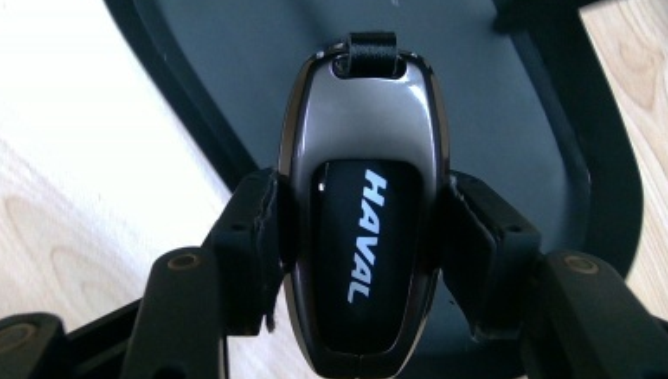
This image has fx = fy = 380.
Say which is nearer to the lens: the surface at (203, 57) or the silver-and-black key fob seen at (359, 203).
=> The silver-and-black key fob seen at (359, 203)
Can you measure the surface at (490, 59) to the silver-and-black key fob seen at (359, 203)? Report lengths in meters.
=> 0.138 m
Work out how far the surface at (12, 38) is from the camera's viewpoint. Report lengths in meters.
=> 0.157 m
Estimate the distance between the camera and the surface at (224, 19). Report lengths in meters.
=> 0.165 m
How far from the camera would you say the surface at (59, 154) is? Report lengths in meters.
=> 0.170 m
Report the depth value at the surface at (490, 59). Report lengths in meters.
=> 0.183 m
